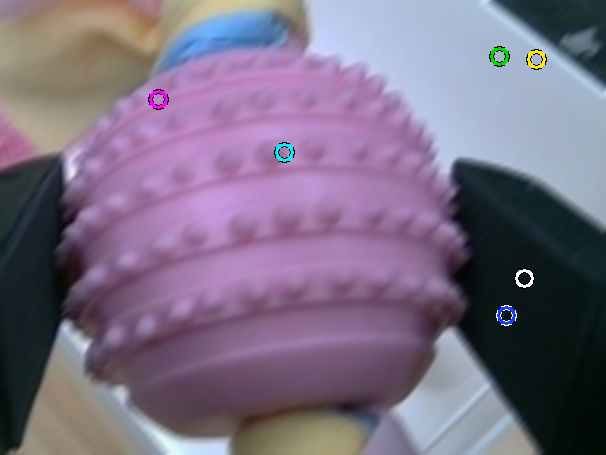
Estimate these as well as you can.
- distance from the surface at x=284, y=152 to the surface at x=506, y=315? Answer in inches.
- 1.4 in
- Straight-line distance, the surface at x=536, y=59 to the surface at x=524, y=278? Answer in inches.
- 7.0 in
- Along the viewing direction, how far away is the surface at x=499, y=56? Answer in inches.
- 9.8 in
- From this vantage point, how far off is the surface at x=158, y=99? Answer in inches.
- 3.1 in
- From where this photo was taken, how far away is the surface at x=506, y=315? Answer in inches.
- 3.4 in
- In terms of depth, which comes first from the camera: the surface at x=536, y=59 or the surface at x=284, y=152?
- The surface at x=284, y=152
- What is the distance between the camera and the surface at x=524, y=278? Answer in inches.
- 3.3 in
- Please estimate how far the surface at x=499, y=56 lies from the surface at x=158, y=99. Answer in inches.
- 7.8 in
